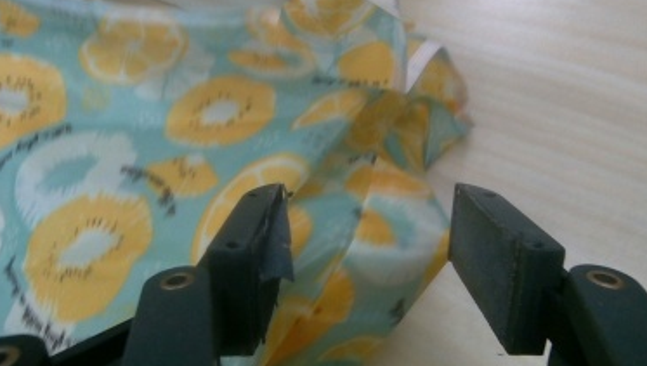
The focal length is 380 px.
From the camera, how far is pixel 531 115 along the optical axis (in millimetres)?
217

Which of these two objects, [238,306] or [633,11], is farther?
[633,11]

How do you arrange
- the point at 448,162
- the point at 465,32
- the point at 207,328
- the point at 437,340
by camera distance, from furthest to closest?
the point at 465,32 → the point at 448,162 → the point at 437,340 → the point at 207,328

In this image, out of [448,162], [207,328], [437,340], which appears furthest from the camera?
[448,162]

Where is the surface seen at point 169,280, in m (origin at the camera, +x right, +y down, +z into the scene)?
(-0.027, 0.017, 0.067)

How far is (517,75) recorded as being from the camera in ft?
0.751

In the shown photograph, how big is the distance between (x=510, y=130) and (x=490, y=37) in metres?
0.071

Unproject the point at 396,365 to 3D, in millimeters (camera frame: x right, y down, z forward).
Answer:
(35, 88, 180)

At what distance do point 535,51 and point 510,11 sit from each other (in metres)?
0.036

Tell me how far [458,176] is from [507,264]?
14.5 centimetres

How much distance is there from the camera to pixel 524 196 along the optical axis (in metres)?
0.200

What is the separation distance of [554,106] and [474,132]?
0.049m

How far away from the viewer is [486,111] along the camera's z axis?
0.732ft

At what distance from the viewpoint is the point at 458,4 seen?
0.259 meters

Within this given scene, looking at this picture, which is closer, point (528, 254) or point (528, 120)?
point (528, 254)

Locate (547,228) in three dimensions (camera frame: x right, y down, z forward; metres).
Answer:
(0.116, 0.023, 0.191)

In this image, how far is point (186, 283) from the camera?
0.066 metres

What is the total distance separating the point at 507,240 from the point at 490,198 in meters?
0.019

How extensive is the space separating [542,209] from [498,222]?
0.141 meters

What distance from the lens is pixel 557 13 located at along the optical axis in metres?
0.241

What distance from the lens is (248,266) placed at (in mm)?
70

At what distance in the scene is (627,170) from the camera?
19.5 centimetres

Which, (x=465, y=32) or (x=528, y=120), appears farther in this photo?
(x=465, y=32)
